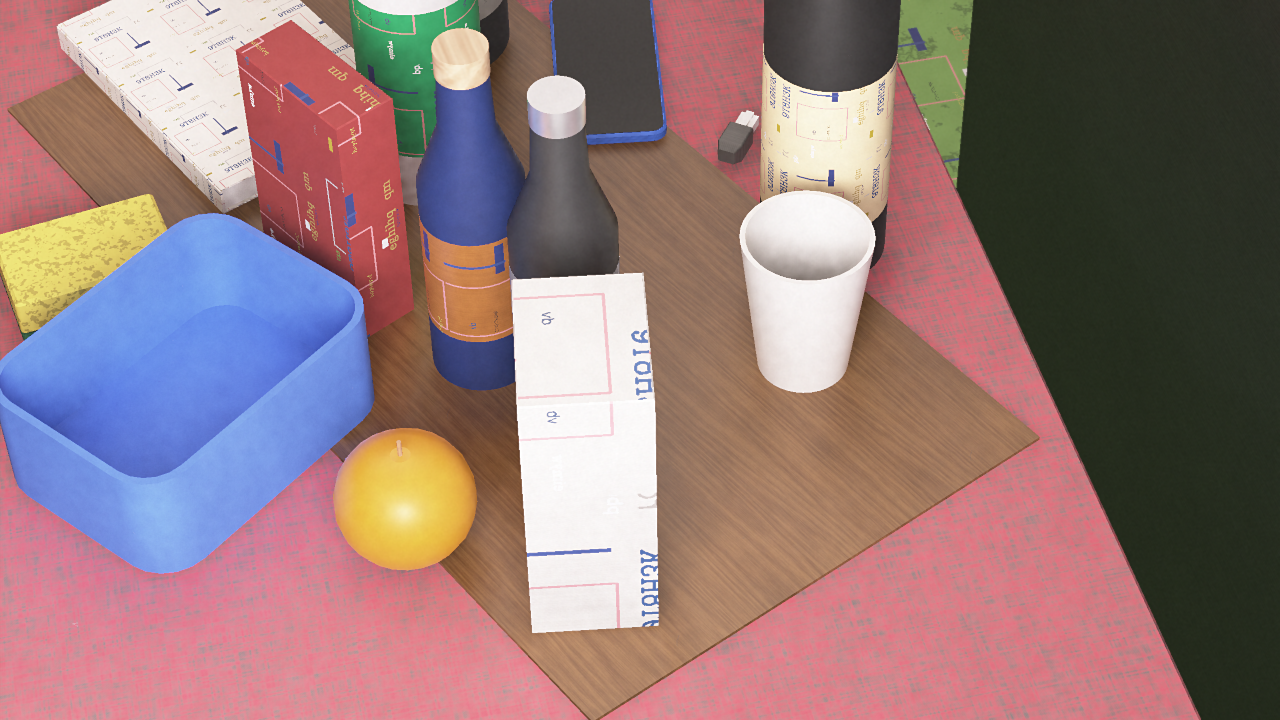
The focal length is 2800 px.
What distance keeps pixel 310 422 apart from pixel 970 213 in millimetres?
968

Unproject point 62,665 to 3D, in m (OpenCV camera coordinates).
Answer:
(-0.305, 0.161, 1.481)

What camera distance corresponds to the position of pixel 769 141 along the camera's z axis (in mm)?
1613

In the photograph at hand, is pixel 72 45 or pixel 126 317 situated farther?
pixel 72 45

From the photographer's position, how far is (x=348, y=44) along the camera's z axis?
1797mm

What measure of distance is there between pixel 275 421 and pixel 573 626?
7.83 inches

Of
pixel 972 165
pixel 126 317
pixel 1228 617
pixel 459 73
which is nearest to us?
pixel 459 73

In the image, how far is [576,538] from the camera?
1434mm

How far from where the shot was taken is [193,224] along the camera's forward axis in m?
1.61

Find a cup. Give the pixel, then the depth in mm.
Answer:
(802,311), 1547 mm

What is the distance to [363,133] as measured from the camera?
1.54m

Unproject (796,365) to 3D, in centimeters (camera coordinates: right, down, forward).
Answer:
(8.9, 0.3, 158.6)

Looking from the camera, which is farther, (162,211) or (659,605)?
(162,211)

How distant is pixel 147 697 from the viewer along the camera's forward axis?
4.809ft

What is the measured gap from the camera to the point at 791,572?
151.5 centimetres

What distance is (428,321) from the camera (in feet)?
5.42

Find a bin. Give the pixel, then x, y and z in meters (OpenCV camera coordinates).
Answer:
(182,386), at (-0.263, 0.015, 1.613)

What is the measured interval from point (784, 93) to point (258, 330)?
1.114ft

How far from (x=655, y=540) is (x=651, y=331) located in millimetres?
231
